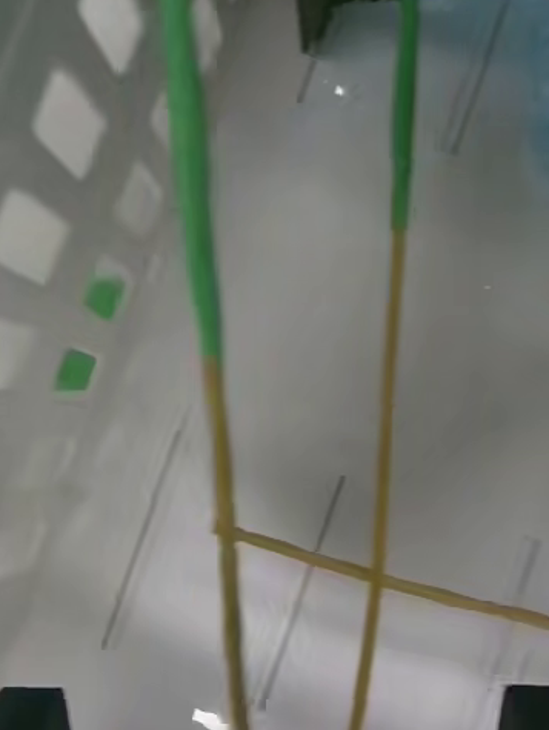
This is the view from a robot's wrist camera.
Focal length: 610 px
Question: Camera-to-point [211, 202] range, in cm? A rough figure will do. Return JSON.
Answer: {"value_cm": 19}

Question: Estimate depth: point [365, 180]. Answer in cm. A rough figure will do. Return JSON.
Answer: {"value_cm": 19}

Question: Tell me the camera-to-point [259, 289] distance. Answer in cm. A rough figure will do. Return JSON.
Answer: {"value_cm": 19}

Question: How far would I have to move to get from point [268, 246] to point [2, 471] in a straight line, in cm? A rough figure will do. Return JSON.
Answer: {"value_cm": 10}

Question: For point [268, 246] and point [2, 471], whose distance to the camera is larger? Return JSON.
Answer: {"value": "point [268, 246]"}

